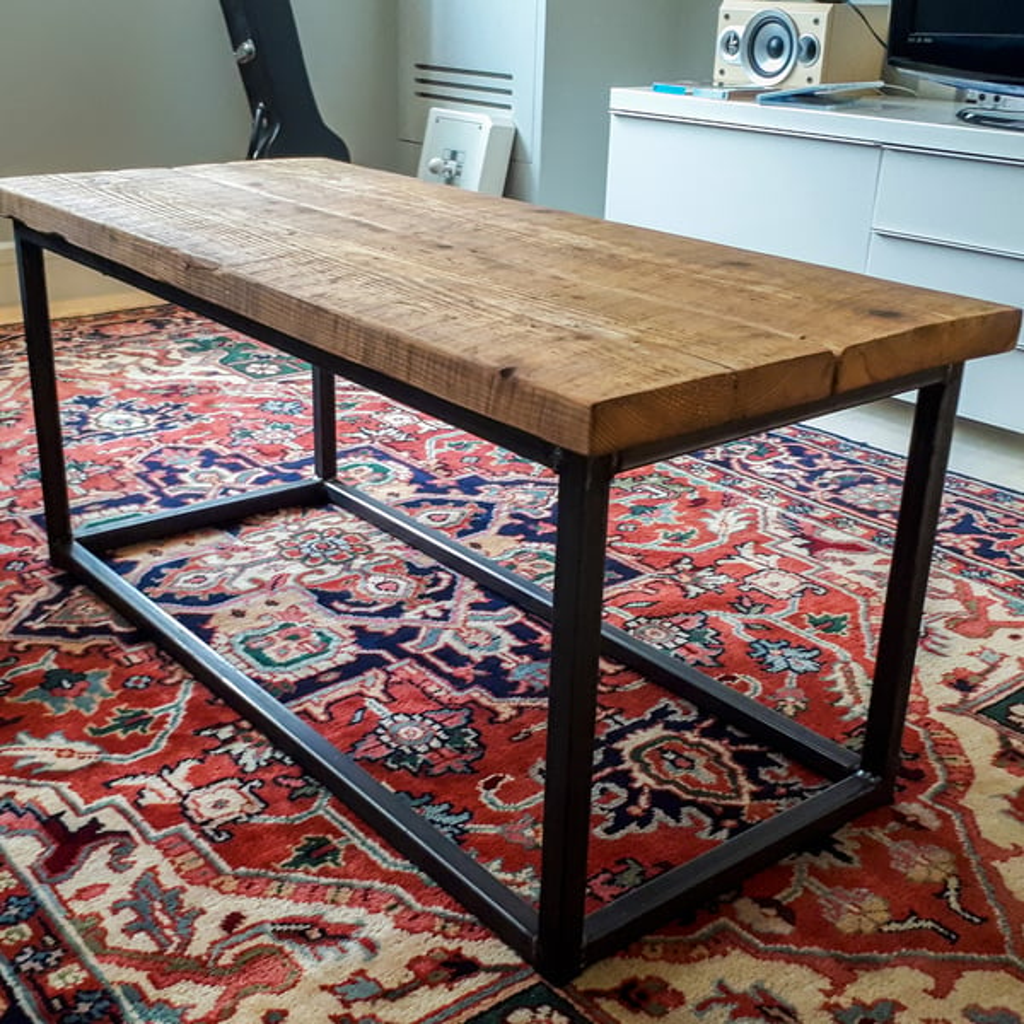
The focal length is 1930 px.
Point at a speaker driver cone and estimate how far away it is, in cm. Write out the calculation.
Position in the image: (770, 46)
Endpoints: (763, 84), (773, 9)
Size in pixels = √((773 - 763)² + (84 - 9)²) = 76 px
Physical size ≈ 12.4 cm
Distance = focal length · physical size / size in pixels = 1930 · 12.4 / 76 = 314.9 cm
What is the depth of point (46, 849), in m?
1.96
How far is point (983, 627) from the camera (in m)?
2.33
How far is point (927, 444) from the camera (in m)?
1.93
